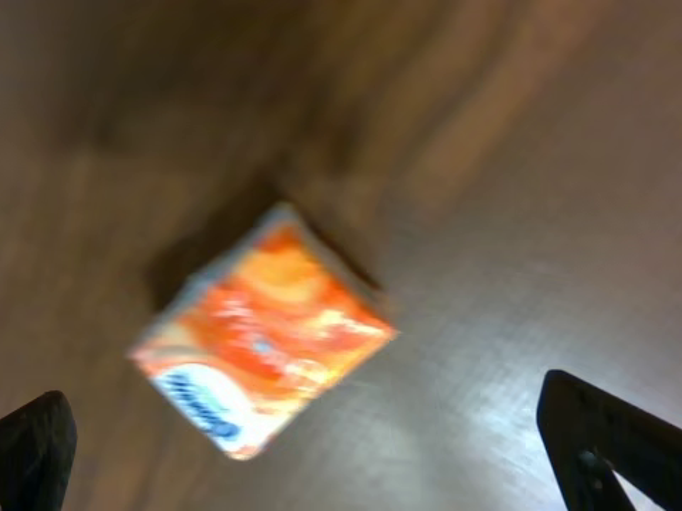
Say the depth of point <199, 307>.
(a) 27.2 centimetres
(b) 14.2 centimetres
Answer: b
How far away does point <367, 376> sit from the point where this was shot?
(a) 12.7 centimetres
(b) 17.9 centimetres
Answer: b
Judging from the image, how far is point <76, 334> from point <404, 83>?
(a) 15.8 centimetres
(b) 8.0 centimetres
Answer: a
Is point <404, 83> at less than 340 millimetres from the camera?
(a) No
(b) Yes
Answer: b
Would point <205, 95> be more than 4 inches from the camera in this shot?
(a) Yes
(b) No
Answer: a
